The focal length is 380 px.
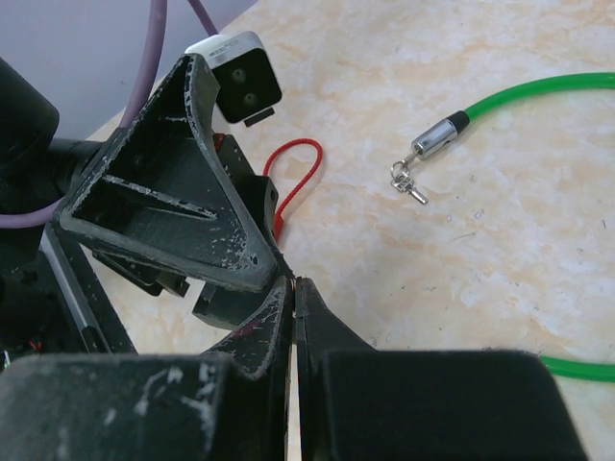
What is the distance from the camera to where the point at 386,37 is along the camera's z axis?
1.564 ft

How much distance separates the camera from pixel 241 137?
1.519 feet

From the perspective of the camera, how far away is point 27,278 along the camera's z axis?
1.421ft

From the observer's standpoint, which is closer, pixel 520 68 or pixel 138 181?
pixel 138 181

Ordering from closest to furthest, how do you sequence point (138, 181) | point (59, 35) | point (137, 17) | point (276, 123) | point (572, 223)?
1. point (138, 181)
2. point (572, 223)
3. point (276, 123)
4. point (59, 35)
5. point (137, 17)

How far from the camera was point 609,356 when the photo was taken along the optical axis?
25.2 cm

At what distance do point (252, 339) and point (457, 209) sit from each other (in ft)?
0.962

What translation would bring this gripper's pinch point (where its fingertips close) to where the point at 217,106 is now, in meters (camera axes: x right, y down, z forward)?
(-0.053, -0.101, 0.088)

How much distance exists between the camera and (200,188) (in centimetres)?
15.0

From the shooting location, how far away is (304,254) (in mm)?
358

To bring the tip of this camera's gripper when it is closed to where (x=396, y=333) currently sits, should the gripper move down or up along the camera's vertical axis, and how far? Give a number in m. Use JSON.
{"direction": "down", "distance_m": 0.060}

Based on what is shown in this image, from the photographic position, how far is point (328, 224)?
0.367 meters

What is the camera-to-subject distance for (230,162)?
22.7 centimetres

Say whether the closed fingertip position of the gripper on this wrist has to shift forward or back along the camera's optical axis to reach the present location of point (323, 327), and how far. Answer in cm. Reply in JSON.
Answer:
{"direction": "back", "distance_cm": 5.5}

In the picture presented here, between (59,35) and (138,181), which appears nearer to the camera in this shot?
(138,181)

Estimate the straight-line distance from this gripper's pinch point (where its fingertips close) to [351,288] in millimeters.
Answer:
186

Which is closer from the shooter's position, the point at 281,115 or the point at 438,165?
the point at 438,165

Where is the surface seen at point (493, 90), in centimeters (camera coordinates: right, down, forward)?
(19.3, -14.8, 38.7)

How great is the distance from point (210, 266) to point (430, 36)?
1.471 feet

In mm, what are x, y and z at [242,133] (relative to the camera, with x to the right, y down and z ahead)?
(-80, -125, 466)

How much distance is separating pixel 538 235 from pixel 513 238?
0.062 ft

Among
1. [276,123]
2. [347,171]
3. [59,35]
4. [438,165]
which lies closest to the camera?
[438,165]

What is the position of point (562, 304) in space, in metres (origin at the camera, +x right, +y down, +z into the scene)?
(0.188, 0.053, 0.275)

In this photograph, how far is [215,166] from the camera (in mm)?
150

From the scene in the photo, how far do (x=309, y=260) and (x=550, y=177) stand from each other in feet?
0.735

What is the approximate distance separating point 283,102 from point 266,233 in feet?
0.981
